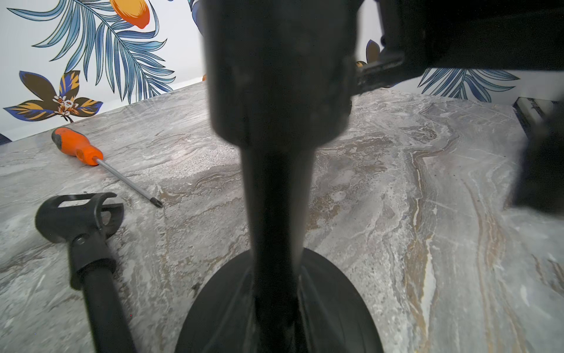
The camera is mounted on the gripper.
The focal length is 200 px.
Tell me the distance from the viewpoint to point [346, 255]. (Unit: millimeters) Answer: roughly 156 millimeters
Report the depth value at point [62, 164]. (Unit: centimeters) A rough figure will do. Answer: roughly 27 centimeters
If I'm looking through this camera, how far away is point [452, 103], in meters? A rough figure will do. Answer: roughly 0.37 meters
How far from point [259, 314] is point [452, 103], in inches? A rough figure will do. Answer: roughly 19 inches
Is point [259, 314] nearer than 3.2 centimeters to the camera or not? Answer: no
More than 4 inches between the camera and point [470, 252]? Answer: yes
